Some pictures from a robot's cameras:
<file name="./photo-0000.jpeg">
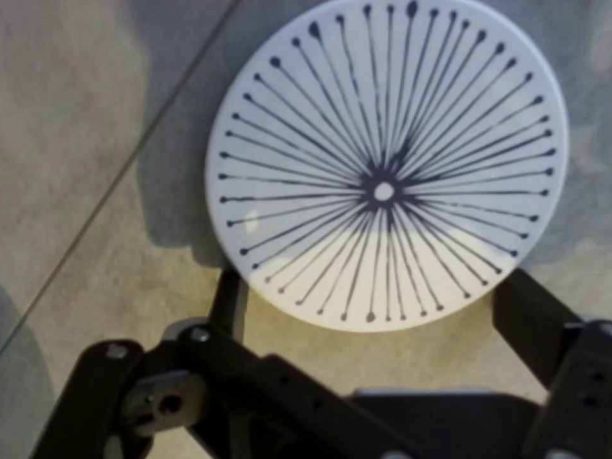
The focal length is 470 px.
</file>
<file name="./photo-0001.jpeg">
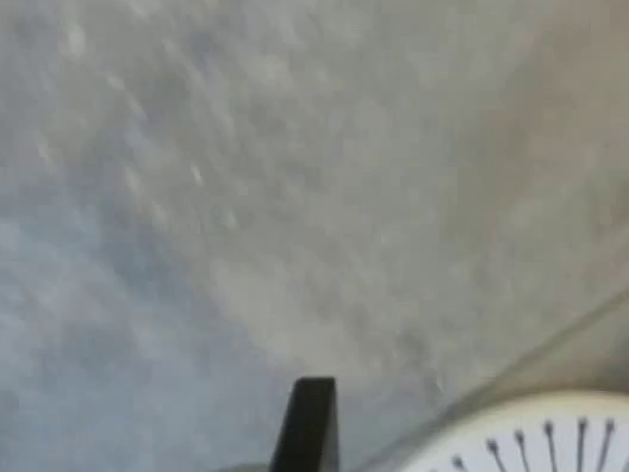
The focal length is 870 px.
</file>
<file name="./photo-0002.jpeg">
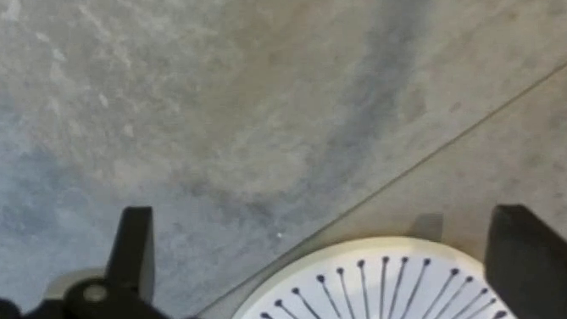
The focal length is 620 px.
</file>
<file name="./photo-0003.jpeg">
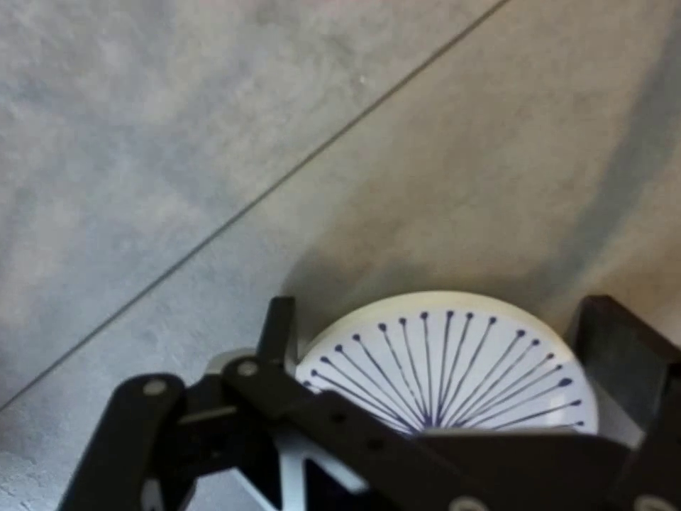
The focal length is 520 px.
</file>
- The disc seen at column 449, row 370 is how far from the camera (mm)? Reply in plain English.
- From the look of it, the disc seen at column 449, row 370 is 150 millimetres from the camera.
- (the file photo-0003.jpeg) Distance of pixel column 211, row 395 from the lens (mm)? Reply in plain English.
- Pixel column 211, row 395 lies at roughly 114 millimetres from the camera.
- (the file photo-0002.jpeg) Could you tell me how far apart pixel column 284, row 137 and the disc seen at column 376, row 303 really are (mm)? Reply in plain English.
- The segment joining pixel column 284, row 137 and the disc seen at column 376, row 303 has a length of 60 millimetres.
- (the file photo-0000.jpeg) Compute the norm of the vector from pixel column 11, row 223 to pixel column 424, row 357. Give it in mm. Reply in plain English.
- The distance from pixel column 11, row 223 to pixel column 424, row 357 is 148 millimetres.
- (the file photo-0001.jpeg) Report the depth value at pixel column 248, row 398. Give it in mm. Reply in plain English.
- The distance between the lens and pixel column 248, row 398 is 191 millimetres.
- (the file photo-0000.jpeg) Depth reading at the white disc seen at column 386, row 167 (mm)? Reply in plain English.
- Looking through the camera, the white disc seen at column 386, row 167 is about 131 millimetres away.
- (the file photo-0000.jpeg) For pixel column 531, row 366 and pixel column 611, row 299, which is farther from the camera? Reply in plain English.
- Of pixel column 531, row 366 and pixel column 611, row 299, the more remote from the camera is pixel column 611, row 299.
